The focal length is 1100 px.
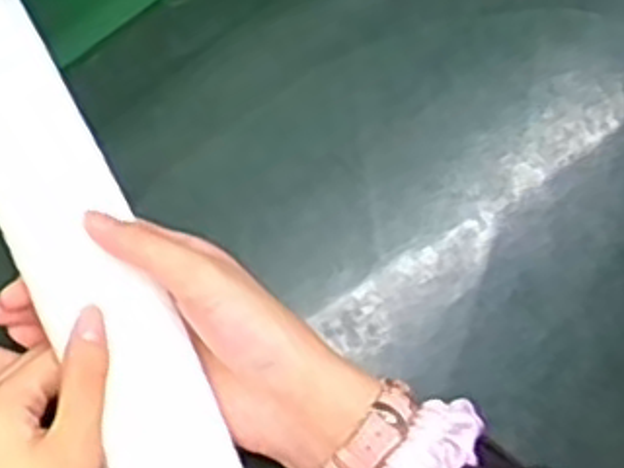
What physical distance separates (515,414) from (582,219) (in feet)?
0.339

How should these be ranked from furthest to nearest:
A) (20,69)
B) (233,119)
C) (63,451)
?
(233,119) > (20,69) > (63,451)

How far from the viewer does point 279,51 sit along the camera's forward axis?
56.3 centimetres

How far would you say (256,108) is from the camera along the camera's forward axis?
0.549 meters

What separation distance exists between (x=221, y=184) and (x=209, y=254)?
0.085 metres

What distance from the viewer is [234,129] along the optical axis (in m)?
0.544

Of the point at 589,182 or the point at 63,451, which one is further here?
the point at 589,182

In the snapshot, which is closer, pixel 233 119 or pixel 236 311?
pixel 236 311

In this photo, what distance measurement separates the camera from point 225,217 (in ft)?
1.729

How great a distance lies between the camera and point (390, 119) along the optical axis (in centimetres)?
55.6

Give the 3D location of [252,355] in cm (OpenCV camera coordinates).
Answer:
(-2.3, 4.8, 43.5)

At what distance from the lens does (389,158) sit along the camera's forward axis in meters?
0.548

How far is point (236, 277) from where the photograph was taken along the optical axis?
1.460ft

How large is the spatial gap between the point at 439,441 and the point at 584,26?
0.266 metres

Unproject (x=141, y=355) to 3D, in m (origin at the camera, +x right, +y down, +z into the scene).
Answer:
(-0.069, 0.050, 0.449)

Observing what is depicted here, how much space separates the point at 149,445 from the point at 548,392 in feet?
0.603

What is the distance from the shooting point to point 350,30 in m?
0.573

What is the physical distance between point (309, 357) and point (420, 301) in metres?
0.096

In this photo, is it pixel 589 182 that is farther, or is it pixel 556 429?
pixel 589 182

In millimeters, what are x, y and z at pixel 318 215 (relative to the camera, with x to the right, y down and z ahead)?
(3, -9, 530)

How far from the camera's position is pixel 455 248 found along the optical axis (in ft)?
1.734

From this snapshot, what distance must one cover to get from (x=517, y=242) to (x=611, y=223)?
49mm

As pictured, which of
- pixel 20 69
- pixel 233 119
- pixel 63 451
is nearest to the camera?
pixel 63 451
